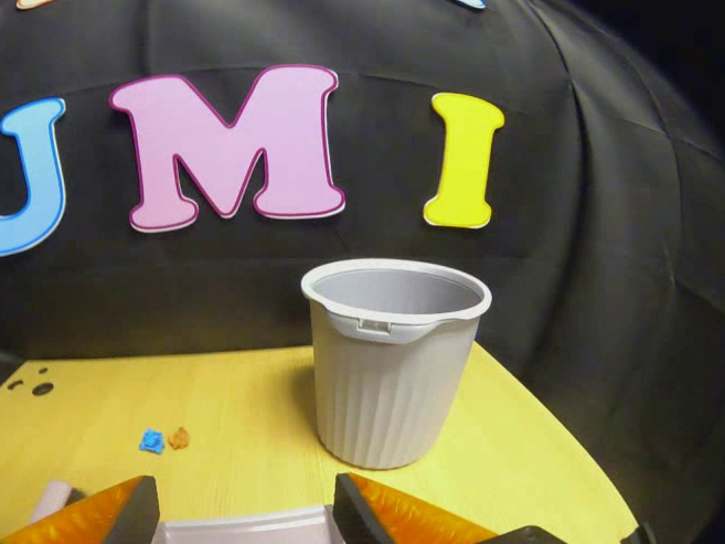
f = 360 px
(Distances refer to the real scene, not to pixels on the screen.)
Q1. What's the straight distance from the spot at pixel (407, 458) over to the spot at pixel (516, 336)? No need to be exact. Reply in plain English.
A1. I'd say 62 centimetres.

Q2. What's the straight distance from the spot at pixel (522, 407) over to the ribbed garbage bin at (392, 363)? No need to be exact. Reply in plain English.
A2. I'd say 36 centimetres.

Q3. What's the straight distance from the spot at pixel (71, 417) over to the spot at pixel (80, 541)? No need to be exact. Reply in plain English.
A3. I'd say 55 centimetres.

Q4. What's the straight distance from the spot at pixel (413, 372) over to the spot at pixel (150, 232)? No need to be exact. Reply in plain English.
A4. I'd say 49 centimetres.

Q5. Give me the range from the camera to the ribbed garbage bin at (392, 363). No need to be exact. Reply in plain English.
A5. About 34 centimetres.

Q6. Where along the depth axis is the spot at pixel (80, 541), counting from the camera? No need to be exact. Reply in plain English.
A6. The camera is 5 centimetres from the spot at pixel (80, 541).

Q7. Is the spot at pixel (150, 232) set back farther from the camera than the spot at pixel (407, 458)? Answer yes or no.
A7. yes

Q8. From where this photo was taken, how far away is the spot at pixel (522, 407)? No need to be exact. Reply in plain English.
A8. 54 centimetres, roughly.

